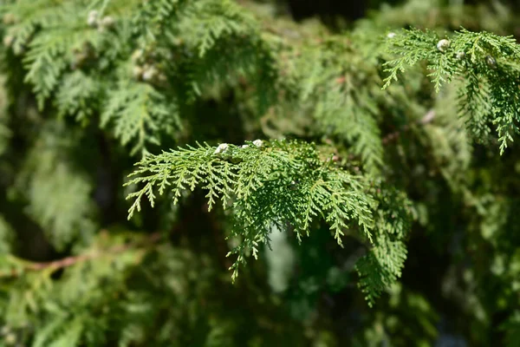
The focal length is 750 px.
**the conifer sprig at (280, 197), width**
105 millimetres

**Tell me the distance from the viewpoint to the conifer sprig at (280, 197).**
524 millimetres

